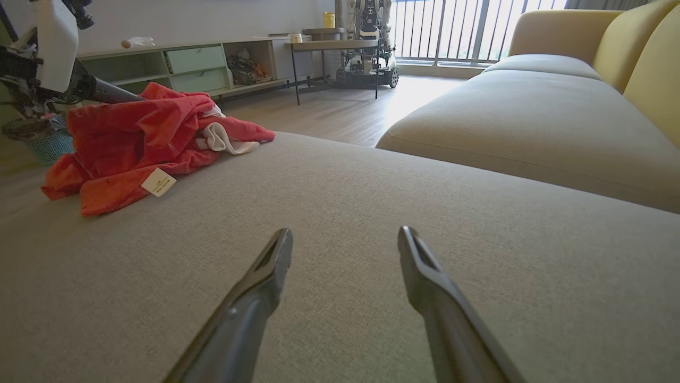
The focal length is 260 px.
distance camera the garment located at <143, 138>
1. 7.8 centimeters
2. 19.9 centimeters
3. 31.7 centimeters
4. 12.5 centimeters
3
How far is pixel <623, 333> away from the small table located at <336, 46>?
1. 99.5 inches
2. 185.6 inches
1
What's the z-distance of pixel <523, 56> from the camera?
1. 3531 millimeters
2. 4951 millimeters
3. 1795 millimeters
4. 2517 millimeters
3
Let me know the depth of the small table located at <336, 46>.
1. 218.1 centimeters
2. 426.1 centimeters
1
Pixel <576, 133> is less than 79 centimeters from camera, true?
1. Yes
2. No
1
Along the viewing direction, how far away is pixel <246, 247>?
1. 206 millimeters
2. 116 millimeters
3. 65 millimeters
1
